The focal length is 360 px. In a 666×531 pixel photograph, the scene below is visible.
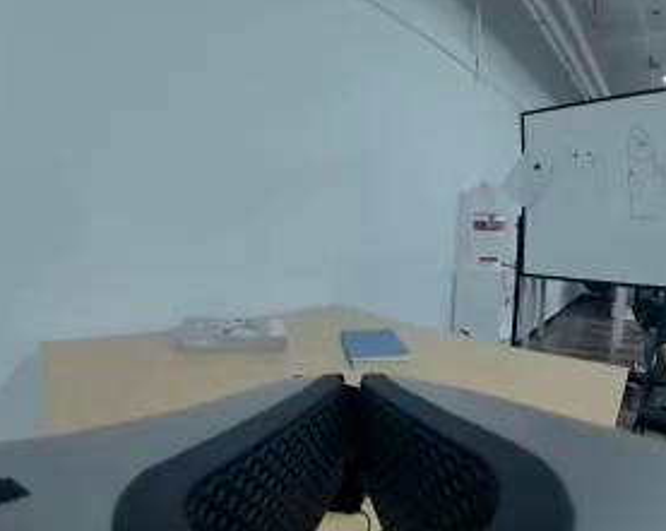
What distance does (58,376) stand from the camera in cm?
60.8

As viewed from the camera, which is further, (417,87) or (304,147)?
(417,87)

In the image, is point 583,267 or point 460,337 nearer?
point 460,337

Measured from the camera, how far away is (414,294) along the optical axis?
176.8cm

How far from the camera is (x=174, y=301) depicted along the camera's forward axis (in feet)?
3.254

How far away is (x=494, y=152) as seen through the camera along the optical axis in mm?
2264

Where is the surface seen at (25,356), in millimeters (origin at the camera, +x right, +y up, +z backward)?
(-735, -248, -739)

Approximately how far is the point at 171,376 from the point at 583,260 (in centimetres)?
169.7

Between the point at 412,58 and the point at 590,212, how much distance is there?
113.9 cm

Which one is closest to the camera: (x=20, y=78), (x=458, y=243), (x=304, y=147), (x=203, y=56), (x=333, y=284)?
(x=20, y=78)

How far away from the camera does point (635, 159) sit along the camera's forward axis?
4.068ft

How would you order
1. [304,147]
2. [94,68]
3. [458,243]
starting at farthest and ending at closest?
[458,243] → [304,147] → [94,68]

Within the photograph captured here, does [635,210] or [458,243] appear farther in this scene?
[458,243]

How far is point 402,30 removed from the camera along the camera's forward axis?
1498 millimetres

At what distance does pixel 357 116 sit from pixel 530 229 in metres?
1.067

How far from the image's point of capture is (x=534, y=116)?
1595mm

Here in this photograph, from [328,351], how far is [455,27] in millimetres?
2035

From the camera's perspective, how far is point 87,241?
815 mm

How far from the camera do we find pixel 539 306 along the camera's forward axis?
3084 mm

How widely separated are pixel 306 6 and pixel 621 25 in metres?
4.239

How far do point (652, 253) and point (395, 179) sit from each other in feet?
3.878

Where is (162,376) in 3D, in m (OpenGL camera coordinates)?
(-0.337, -0.227, -0.696)

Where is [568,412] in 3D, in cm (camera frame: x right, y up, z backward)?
(40.3, -27.0, -56.0)
